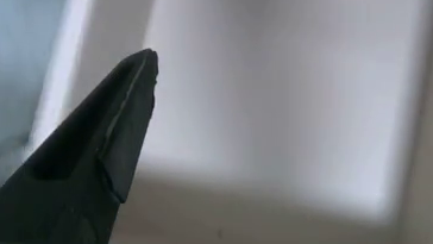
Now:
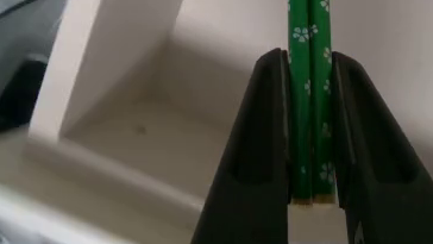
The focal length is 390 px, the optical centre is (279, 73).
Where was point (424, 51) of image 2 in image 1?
[315, 146]
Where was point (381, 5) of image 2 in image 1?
[276, 118]
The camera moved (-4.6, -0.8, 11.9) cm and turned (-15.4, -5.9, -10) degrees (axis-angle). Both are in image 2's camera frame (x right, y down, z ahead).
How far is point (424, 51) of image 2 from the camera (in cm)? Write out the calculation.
Same point in image 1: (315, 146)
Lens distortion: small
With the camera's turn undone = (315, 146) rotated by (15.4, 5.9, 10) degrees = (351, 50)
Shift in x = 351 - 424 = -73 px
Pixels from centre = 351 - 279 = 72 px
Depth = (focal length × move right - pixels from centre × move ahead) / shift = (390 × (-4.6) - 72 × 11.9) / (-73) = (-1794 - 856.8) / (-73) = -2650.8 / (-73) = 36.3 cm
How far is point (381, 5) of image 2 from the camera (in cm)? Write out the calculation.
Same point in image 1: (276, 118)
Lens distortion: small
With the camera's turn undone = (276, 118) rotated by (15.4, 5.9, 10) degrees = (318, 15)
Shift in x = 318 - 381 = -63 px
Pixels from centre = 318 - 279 = 39 px
Depth = (focal length × move right - pixels from centre × move ahead) / shift = (390 × (-4.6) - 39 × 11.9) / (-63) = (-1794 - 464.1) / (-63) = -2258.1 / (-63) = 35.8 cm
